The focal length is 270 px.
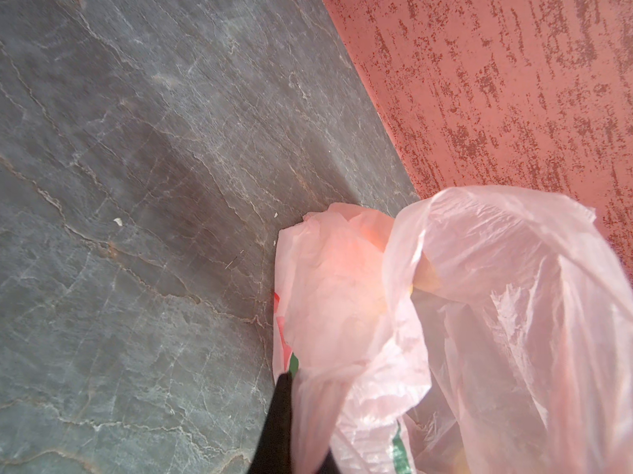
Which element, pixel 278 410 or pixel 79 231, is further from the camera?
pixel 79 231

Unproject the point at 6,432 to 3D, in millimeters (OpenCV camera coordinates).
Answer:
(-153, 90, 118)

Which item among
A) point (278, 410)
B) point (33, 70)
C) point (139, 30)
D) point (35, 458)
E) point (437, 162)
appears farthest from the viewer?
point (437, 162)

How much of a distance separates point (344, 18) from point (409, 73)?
0.495 ft

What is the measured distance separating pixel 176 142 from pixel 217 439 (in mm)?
220

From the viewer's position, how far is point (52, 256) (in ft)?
0.470

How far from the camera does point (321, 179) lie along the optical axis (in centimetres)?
35.5

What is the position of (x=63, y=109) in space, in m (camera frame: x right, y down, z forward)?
(-0.167, -0.079, 0.161)

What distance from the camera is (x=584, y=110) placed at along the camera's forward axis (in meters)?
0.443

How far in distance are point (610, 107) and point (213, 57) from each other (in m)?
0.558

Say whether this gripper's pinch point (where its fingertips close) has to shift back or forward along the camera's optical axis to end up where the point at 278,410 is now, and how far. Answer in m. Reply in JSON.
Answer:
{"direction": "back", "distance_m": 0.019}

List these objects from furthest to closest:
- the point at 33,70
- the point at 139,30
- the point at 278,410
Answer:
the point at 139,30
the point at 33,70
the point at 278,410

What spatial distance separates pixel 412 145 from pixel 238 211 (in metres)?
0.454

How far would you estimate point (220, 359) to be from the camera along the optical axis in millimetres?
206

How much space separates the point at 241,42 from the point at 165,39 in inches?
3.81

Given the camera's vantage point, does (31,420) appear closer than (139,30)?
Yes

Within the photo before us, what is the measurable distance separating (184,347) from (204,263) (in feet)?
0.197

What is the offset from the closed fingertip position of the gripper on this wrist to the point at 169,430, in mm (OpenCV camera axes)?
(-89, 70, 77)

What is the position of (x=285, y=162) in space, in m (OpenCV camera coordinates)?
(-0.037, -0.081, 0.309)

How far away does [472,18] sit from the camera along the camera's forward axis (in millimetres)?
430

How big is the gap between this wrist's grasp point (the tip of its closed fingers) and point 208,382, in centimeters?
13.5

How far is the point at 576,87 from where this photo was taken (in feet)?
1.411

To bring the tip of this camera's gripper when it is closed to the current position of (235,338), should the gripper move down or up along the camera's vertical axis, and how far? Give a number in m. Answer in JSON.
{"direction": "down", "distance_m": 0.029}

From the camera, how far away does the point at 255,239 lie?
0.255m

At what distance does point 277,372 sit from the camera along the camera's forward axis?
232 mm

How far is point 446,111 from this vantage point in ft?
1.688
